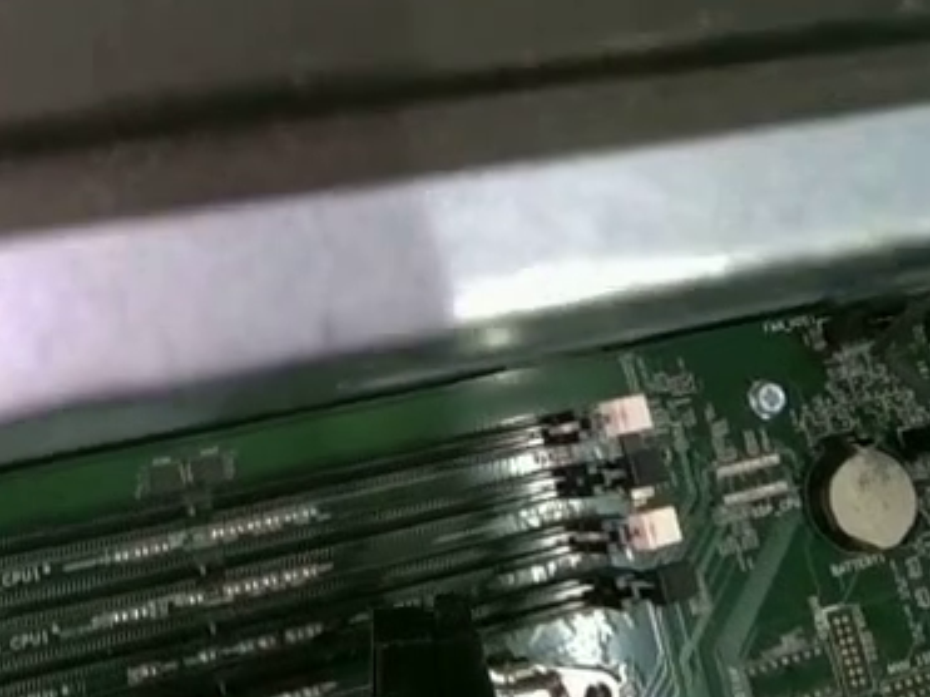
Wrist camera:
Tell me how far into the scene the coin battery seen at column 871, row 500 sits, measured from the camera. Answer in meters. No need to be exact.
0.20 m.
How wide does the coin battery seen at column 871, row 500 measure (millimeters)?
24 mm.
